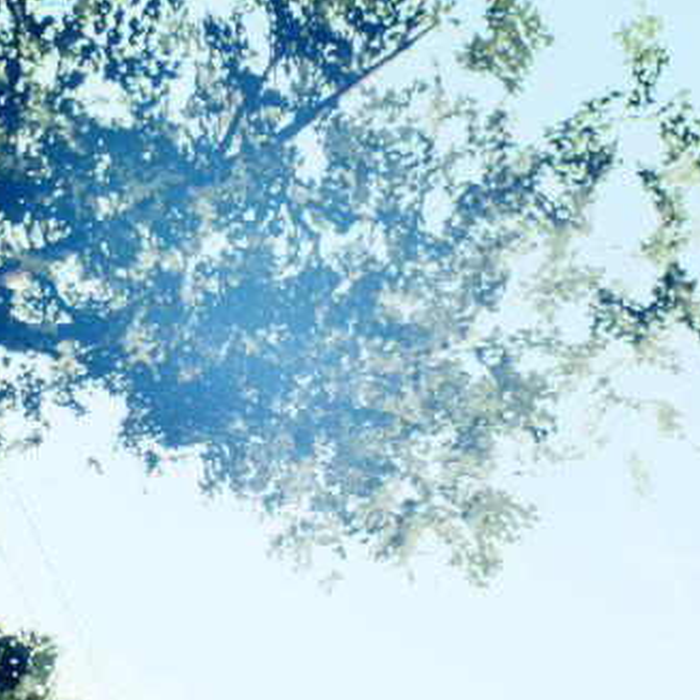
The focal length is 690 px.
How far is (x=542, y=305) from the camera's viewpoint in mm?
7796

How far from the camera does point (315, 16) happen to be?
401 inches

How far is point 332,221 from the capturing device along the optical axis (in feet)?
40.5

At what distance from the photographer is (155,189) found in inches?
293

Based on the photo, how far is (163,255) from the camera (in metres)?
15.2

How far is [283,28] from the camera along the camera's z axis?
912 cm
